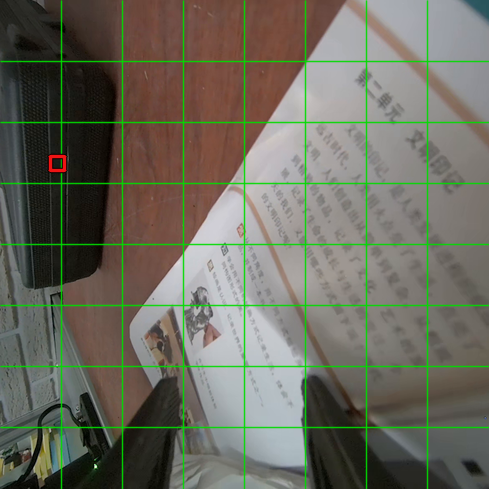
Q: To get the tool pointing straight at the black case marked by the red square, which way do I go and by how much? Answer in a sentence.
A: Depth aside, aligning with the black case marked by the red square needs a move of 5 inches left and 2 inches up.
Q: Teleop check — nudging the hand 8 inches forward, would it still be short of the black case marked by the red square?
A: no
